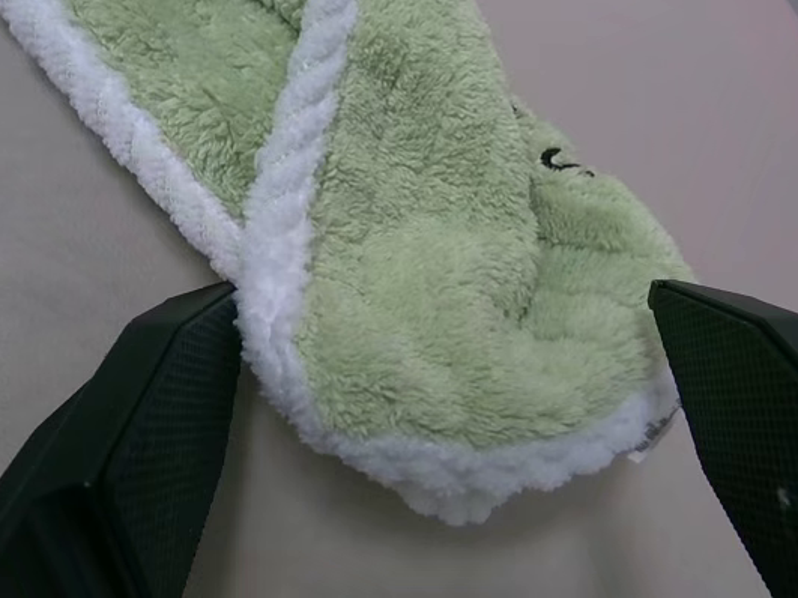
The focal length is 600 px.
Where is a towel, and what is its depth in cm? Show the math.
Pixel: (411, 236)
Opposite edges: (185, 235), (481, 19)
Size in pixels = √((481 − 185)² + (235 − 19)²) = 366 px
True size ≈ 6.7 cm
Distance from the camera = focal length × true size ÷ size in pixels = 600 × 6.7 ÷ 366 = 11.0 cm
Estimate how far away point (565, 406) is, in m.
0.097
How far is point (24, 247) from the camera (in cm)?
9.8
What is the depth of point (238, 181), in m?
0.102
